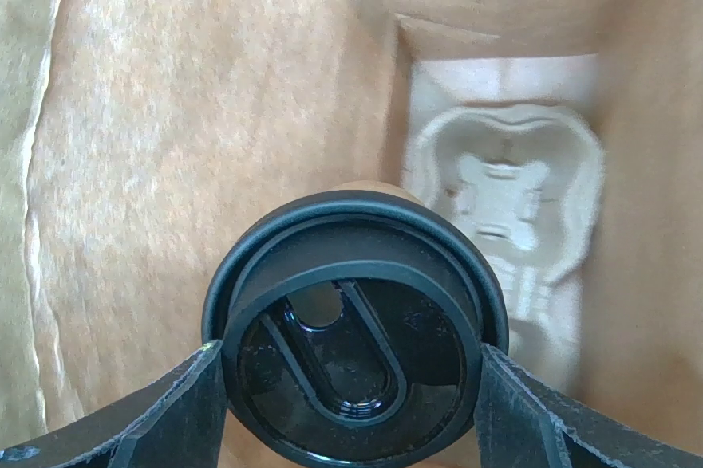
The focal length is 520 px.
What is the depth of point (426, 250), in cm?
13.2
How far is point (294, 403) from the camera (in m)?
0.142
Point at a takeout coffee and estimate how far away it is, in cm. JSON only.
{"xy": [354, 346], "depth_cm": 13.8}
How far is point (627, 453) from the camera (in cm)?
7.4
